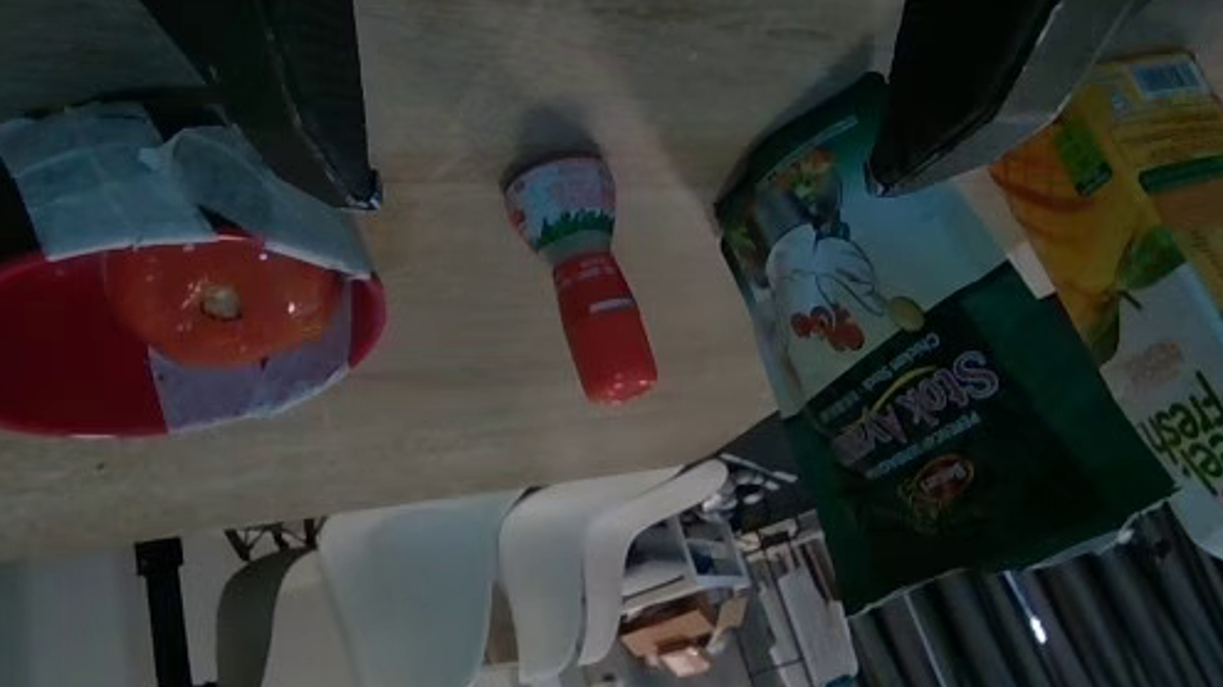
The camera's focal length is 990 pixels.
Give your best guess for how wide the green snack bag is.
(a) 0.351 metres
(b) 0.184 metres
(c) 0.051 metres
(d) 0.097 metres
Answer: (b) 0.184 metres
